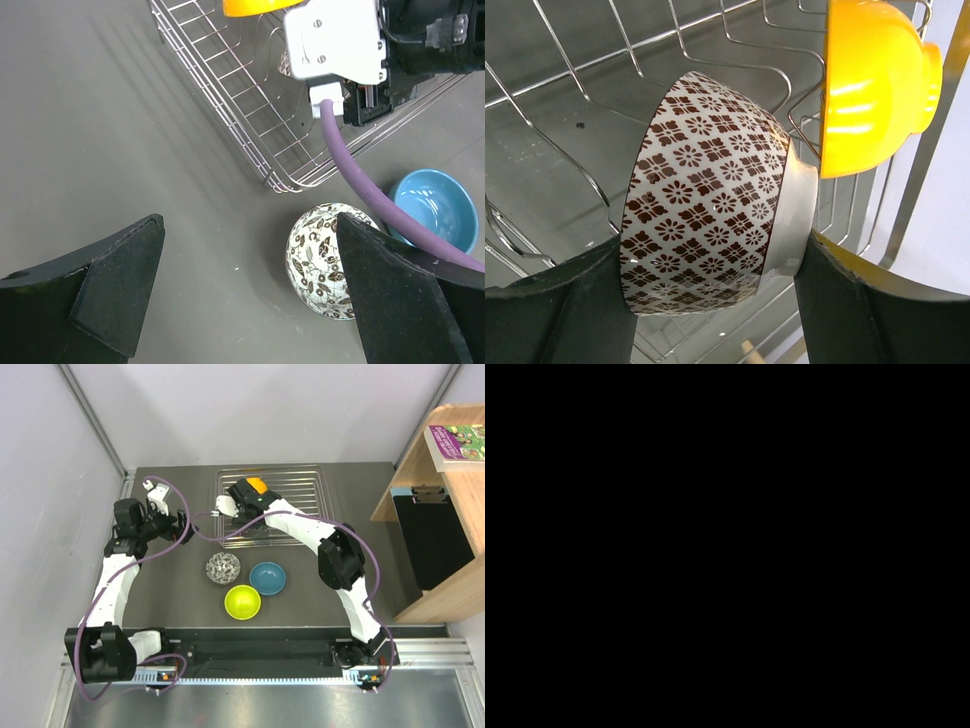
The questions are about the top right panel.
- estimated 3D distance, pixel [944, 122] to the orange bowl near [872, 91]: 0.124 m.
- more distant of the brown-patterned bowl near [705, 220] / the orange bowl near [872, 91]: The orange bowl.
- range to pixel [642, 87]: 0.191 m.
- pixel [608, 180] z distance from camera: 0.210 m.
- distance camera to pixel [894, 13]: 0.152 m.
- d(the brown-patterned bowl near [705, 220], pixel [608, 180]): 0.143 m.
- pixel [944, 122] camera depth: 0.228 m.
